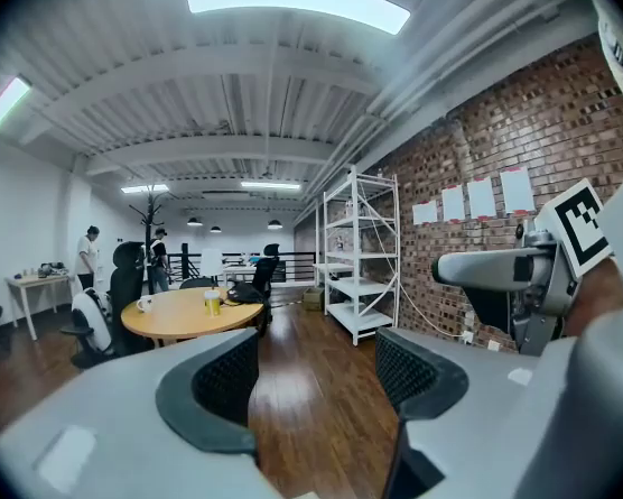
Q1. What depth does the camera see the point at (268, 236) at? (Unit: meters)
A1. 5.181 m

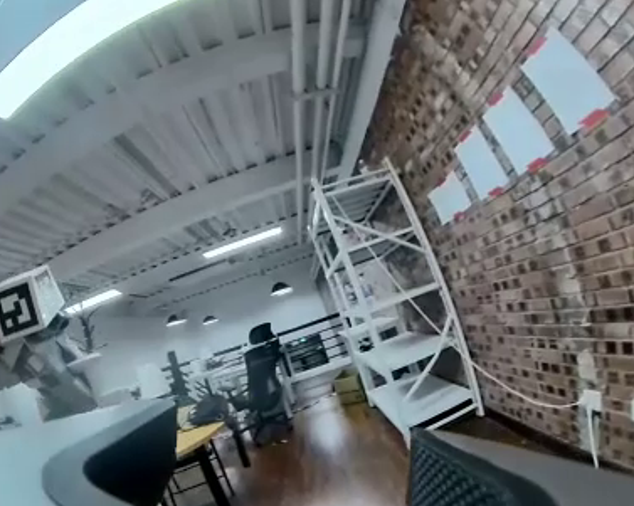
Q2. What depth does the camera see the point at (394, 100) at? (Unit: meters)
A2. 1.537 m

